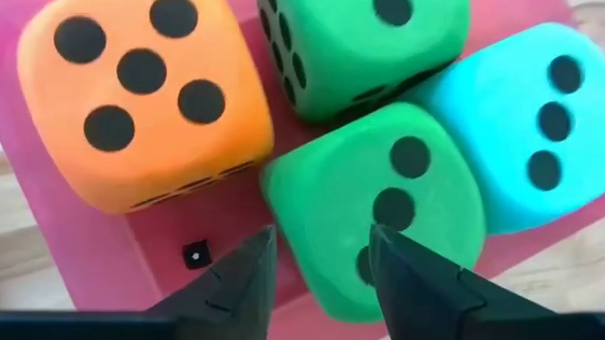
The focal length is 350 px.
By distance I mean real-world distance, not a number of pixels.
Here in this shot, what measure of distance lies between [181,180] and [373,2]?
10.2 cm

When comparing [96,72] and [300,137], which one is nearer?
[96,72]

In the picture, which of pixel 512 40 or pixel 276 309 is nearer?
pixel 512 40

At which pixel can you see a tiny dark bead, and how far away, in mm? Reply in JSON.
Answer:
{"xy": [194, 256], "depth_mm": 196}

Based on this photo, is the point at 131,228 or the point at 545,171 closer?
the point at 545,171

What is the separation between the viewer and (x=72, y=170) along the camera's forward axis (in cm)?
11.7

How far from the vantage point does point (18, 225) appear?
0.185 metres

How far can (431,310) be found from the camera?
0.225 feet

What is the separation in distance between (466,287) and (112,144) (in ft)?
0.373

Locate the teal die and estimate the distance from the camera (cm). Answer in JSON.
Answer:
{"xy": [533, 125], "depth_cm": 14.8}

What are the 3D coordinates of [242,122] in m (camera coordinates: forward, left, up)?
(0.131, 0.022, 0.018)

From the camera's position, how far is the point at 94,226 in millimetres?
191

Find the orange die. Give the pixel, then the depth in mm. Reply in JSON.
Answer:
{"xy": [144, 93], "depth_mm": 120}

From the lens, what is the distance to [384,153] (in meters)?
0.135

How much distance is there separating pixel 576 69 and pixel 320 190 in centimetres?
12.6

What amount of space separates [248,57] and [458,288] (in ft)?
0.346

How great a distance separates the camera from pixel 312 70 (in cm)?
14.8

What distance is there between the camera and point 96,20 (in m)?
0.118

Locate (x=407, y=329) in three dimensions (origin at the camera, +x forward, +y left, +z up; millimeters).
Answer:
(79, -24, -37)

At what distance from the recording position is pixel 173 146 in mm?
121
